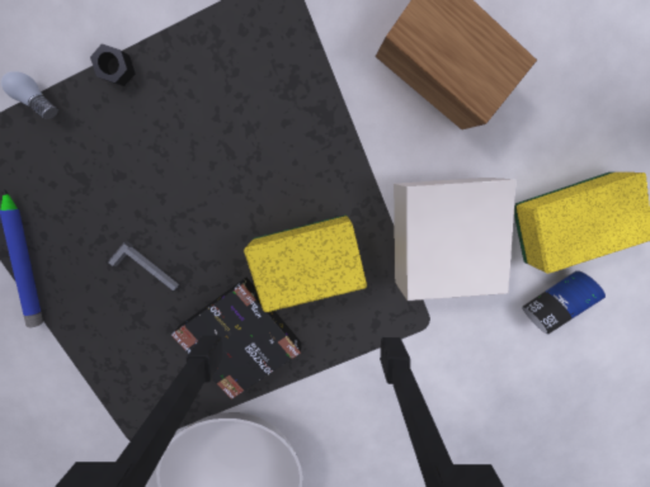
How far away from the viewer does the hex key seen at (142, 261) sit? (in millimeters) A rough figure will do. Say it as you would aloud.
Three hundred twelve millimetres

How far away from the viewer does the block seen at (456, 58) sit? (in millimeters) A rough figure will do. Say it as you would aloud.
Two hundred forty-two millimetres

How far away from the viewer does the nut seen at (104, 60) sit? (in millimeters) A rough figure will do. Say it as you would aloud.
Two hundred seventy-three millimetres

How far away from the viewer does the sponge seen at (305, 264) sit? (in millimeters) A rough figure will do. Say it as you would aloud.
Two hundred eighty-one millimetres

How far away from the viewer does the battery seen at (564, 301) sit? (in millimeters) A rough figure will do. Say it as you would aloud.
Three hundred eight millimetres

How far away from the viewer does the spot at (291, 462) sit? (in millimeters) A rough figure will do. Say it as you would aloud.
Three hundred forty-nine millimetres

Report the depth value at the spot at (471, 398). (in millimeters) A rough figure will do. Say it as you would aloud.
Three hundred sixty-five millimetres

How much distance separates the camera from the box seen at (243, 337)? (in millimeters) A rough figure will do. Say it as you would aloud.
Three hundred eighteen millimetres

